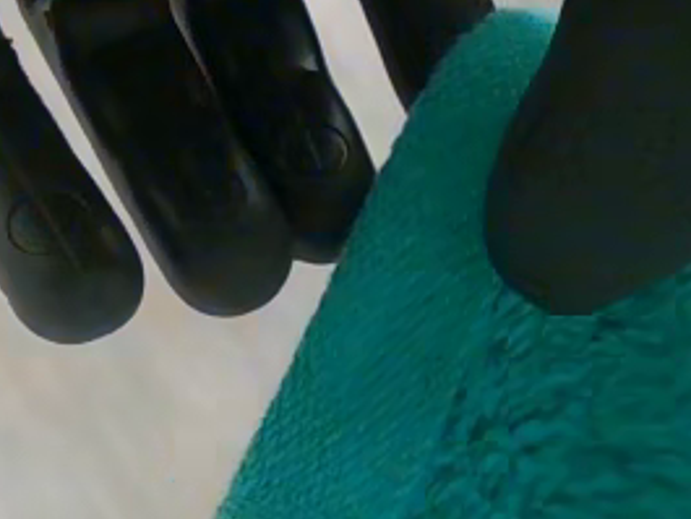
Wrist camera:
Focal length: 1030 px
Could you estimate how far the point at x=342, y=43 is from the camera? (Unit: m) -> 0.639 meters.
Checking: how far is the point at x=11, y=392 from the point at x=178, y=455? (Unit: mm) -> 104 millimeters.
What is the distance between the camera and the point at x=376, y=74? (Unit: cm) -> 63.5 centimeters.
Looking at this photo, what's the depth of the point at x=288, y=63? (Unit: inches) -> 5.4 inches.
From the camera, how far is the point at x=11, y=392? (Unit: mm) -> 589 millimeters.
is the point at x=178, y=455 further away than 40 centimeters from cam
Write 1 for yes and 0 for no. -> 1
